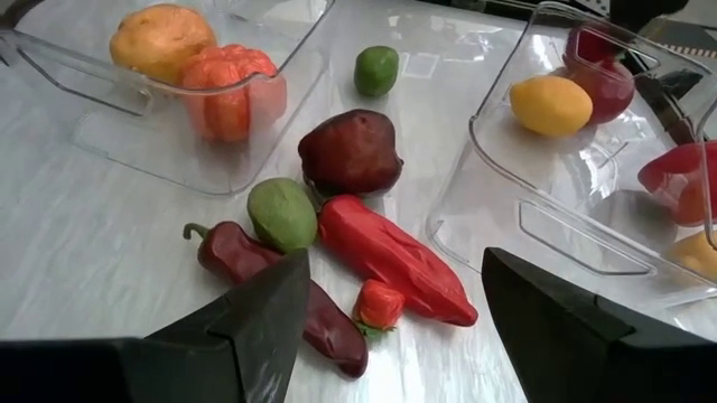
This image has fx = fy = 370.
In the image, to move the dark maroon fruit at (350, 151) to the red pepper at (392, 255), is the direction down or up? Down.
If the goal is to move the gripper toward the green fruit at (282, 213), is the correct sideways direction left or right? Left.
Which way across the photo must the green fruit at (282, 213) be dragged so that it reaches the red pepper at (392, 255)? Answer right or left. Right.
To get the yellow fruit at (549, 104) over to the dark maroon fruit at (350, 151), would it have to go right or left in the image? Left.
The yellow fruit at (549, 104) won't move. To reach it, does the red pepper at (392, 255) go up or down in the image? Up.
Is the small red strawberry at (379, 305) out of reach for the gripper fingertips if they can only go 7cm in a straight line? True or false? True.
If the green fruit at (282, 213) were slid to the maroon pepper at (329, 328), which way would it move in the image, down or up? Down.
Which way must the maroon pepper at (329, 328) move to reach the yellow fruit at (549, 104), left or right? Right.
